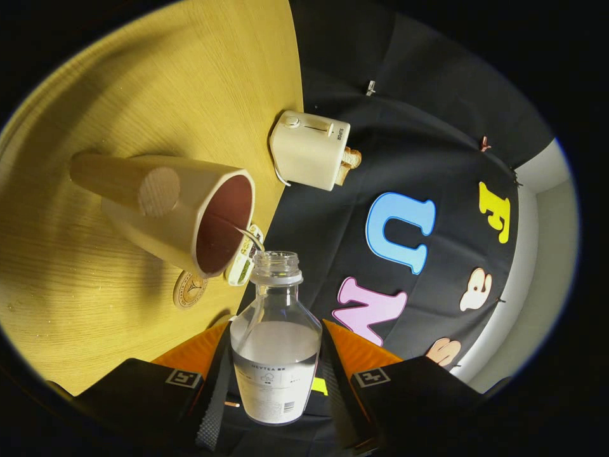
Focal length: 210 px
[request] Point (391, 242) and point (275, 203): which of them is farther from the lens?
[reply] Point (391, 242)
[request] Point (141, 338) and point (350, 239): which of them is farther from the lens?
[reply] Point (350, 239)
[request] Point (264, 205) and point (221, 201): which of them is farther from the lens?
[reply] Point (264, 205)
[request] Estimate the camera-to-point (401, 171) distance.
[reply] 79.0 cm
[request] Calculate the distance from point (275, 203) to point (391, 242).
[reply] 45.3 cm
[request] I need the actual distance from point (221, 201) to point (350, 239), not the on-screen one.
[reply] 63.9 cm
